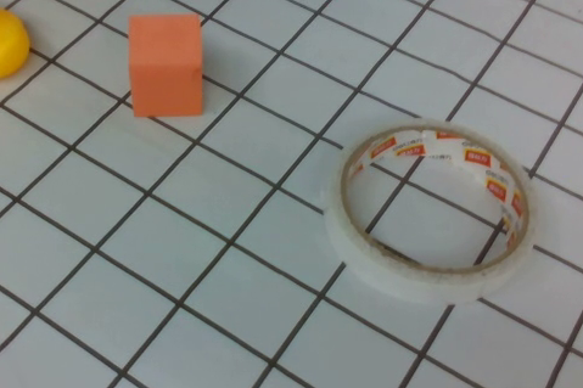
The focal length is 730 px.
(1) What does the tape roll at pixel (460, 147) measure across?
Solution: roughly 9.3 centimeters
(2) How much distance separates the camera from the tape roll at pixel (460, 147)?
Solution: roughly 36.5 centimeters
